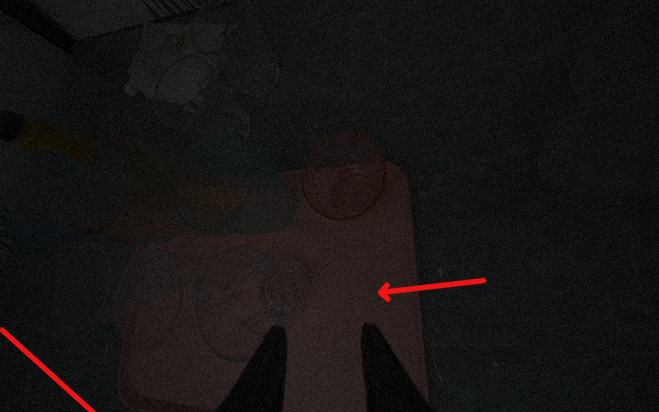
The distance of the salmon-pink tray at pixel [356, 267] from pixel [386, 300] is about 4.3cm.
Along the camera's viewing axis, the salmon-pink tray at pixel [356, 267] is 25.3cm out.
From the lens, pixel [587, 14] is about 23.8cm away.
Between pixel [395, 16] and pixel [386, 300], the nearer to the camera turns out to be pixel [386, 300].
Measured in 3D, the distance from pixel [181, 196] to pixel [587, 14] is 43.4cm.
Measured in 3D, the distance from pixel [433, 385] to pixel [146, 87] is 58.7cm.
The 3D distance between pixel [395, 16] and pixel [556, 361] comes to 38.5cm.
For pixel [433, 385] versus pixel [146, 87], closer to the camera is pixel [433, 385].
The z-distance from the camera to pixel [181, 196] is 19.8cm.
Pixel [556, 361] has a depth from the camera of 19.5cm.
